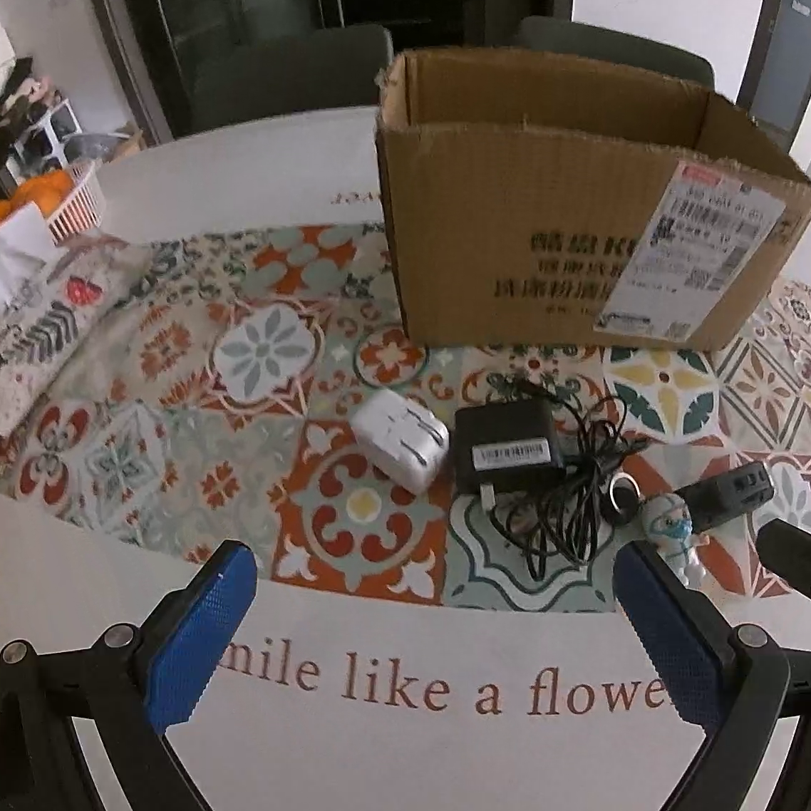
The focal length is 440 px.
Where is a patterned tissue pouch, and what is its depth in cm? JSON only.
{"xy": [93, 272], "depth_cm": 28.9}
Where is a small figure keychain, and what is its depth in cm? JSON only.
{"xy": [667, 523], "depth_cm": 19.8}
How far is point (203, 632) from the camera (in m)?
0.08
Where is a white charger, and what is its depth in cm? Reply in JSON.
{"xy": [398, 433], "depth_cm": 20.6}
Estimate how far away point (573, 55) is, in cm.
21.0
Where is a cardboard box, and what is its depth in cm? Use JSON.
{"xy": [560, 198], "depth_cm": 17.4}
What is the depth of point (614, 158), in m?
0.15
